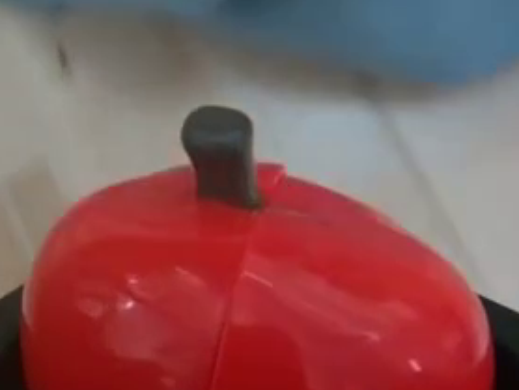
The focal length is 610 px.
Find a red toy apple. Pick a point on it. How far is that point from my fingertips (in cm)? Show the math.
Where the fingertips would meet: pixel (229, 285), depth ~ 10.9 cm
Red toy apple: pixel (252, 351), depth ~ 5.6 cm
Forward = object depth - fingertip depth = 5.6 - 10.9 = -5.3 cm
Right of the fingertips ~ -0.3 cm
Down from the fingertips ~ -0.3 cm
Distance = sqrt(forward**2 + right**2 + down**2) = sqrt((-5.3)**2 + (-0.3)**2 + (-0.3)**2) = 5.3 cm
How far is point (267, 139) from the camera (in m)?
0.175
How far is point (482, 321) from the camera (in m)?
0.067
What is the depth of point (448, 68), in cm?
15.6
